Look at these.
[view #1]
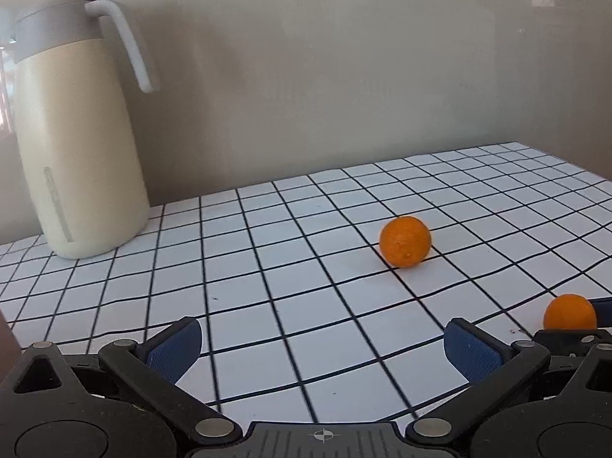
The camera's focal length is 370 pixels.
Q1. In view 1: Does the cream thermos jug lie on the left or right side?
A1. left

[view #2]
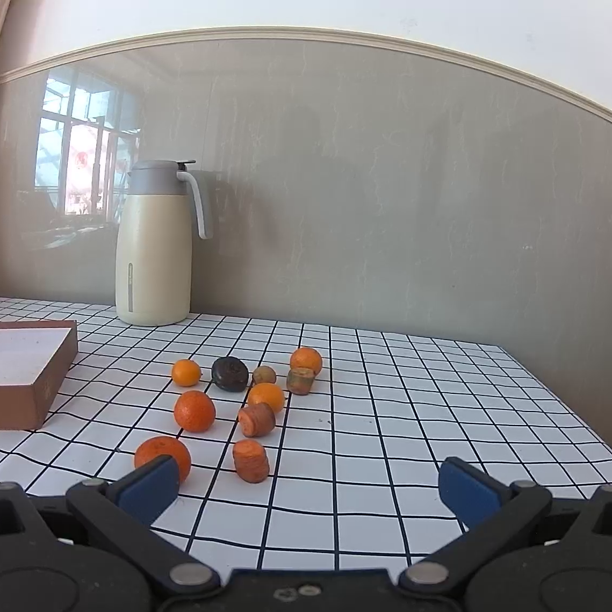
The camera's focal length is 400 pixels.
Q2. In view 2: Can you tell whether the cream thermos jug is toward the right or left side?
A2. left

